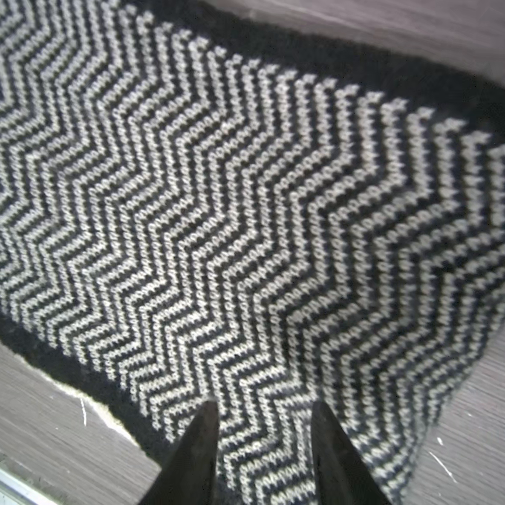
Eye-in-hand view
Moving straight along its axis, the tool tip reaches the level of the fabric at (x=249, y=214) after 6 centimetres.
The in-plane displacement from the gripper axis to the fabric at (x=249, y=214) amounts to 1 centimetre left and 4 centimetres up.
